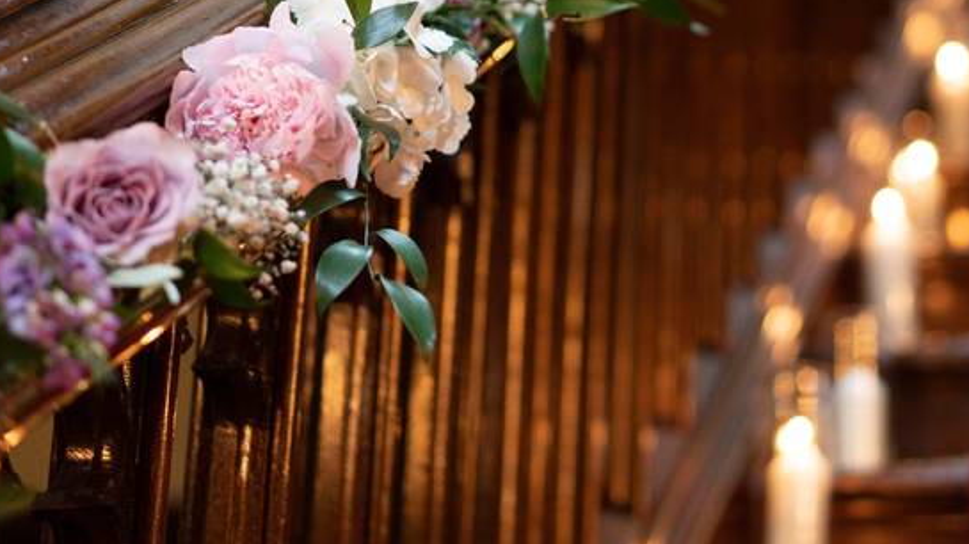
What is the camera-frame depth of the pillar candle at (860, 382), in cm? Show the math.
Edge pixels: (858, 311), (862, 473)
Physical span across the line of sight ≈ 17.2 cm
Span in pixels = sqrt((862 - 858)^2 + (473 - 311)^2) = 162 px
Focal length ≈ 2030 px
Distance = focal length * physical span / span in pixels = 2030 * 17.2 / 162 = 215.5 cm
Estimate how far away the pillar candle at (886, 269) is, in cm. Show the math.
Edge pixels: (880, 188), (902, 351)
Physical span across the line of sight ≈ 20.3 cm
Span in pixels = sqrt((902 - 880)^2 + (351 - 188)^2) = 164 px
Distance = focal length * physical span / span in pixels = 2030 * 20.3 / 164 = 251.3 cm
